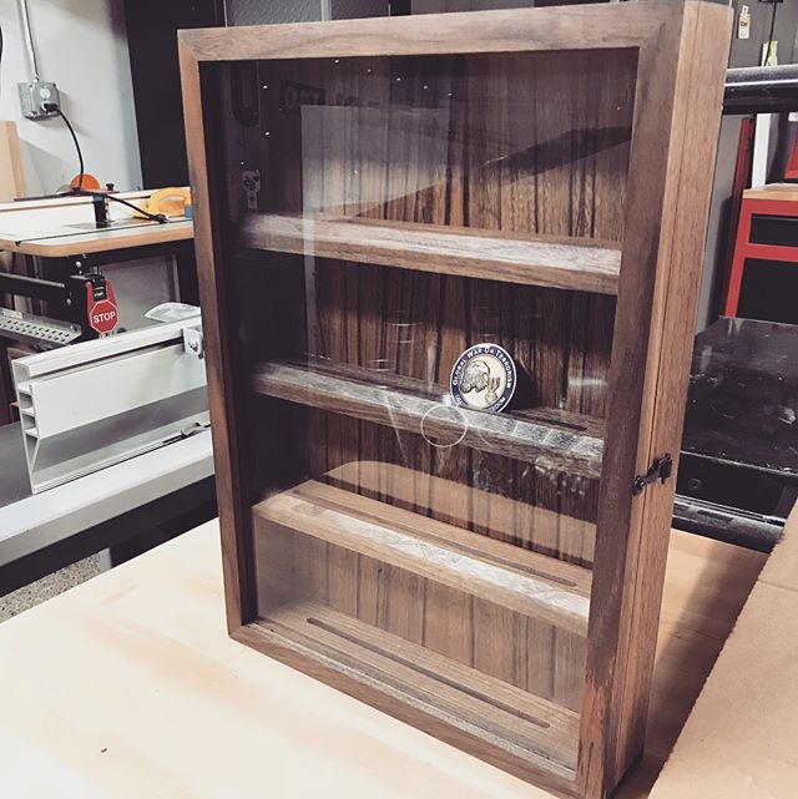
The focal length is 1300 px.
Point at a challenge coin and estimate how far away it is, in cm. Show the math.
Pixel: (483, 378)
Endpoints: (460, 404), (506, 350)
Size in pixels = √((506 - 460)² + (404 - 350)²) = 71 px
True size ≈ 4.6 cm
Depth = focal length × true size / size in pixels = 1300 × 4.6 / 71 = 84.2 cm
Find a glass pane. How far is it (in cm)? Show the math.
Pixel: (400, 370)
Endpoints: (410, 61), (455, 724)
Size in pixels = √((455 - 410)² + (724 - 61)²) = 665 px
True size ≈ 44.1 cm
Depth = focal length × true size / size in pixels = 1300 × 44.1 / 665 = 86.2 cm
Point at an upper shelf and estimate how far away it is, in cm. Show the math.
Pixel: (443, 248)
Endpoints: (241, 229), (619, 271)
Size in pixels = √((619 - 241)² + (271 - 229)²) = 380 px
True size ≈ 22.8 cm
Depth = focal length × true size / size in pixels = 1300 × 22.8 / 380 = 78.0 cm
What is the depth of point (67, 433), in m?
1.255
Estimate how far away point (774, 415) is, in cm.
115.6
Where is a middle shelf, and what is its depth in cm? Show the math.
Pixel: (437, 414)
Endpoints: (254, 369), (601, 454)
Size in pixels = √((601 - 254)² + (454 - 369)²) = 357 px
True size ≈ 23.0 cm
Depth = focal length × true size / size in pixels = 1300 × 23.0 / 357 = 83.8 cm
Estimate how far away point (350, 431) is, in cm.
94.1
